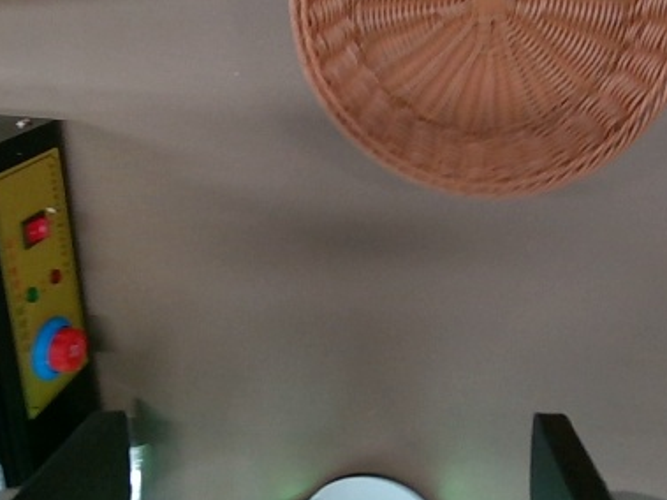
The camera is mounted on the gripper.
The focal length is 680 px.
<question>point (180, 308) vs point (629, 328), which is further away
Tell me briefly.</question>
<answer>Point (180, 308).</answer>
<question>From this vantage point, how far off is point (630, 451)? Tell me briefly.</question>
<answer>Roughly 65.5cm.</answer>
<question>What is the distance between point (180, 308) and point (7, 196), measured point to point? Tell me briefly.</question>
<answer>19.6cm</answer>
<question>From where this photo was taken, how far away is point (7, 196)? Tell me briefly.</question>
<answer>Looks like 57.3cm.</answer>
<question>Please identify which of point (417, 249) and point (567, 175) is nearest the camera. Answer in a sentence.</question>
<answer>The nearer one is point (567, 175).</answer>
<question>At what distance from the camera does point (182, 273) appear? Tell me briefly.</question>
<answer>Maybe 67.9cm.</answer>
